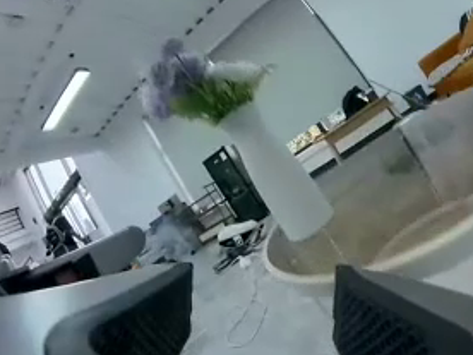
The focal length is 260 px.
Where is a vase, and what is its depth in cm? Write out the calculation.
Position in the image: (290, 192)
Edges: (236, 112), (315, 231)
Span in pixels = sqrt((315 - 236)^2 + (231 - 112)^2) = 143 px
Actual span: about 22.2 cm
Distance from the camera = focal length * actual span / span in pixels = 260 * 22.2 / 143 = 40.4 cm
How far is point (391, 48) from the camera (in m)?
2.968
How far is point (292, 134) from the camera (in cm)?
370.0
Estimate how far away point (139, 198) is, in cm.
453.5
